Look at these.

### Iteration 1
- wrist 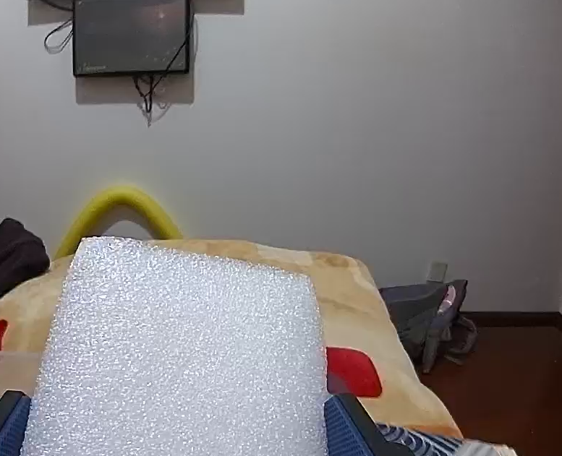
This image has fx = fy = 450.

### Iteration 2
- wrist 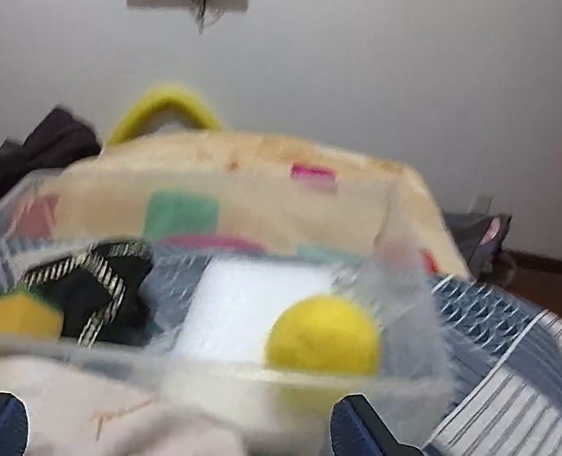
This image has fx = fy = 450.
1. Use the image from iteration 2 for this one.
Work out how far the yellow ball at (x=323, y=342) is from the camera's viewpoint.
approximately 0.16 metres

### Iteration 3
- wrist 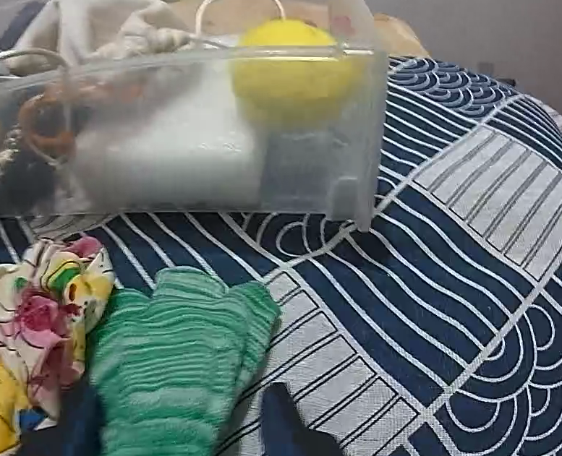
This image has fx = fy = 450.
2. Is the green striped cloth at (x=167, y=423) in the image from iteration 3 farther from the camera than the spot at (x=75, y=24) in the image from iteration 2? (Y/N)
N
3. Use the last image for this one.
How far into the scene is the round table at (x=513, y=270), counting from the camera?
approximately 0.16 metres
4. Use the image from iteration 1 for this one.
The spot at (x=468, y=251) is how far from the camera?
approximately 1.84 metres
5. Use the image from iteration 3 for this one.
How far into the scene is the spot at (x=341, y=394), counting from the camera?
approximately 0.13 metres
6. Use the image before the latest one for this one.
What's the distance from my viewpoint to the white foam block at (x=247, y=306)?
approximately 0.24 metres
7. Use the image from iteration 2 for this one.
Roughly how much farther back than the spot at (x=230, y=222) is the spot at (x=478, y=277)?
approximately 1.27 metres
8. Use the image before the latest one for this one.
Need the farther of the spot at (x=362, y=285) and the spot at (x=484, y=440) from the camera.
the spot at (x=362, y=285)
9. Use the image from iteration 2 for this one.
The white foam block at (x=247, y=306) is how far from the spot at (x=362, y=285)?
approximately 0.10 metres
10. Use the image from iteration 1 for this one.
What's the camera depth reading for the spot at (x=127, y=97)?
approximately 1.46 metres
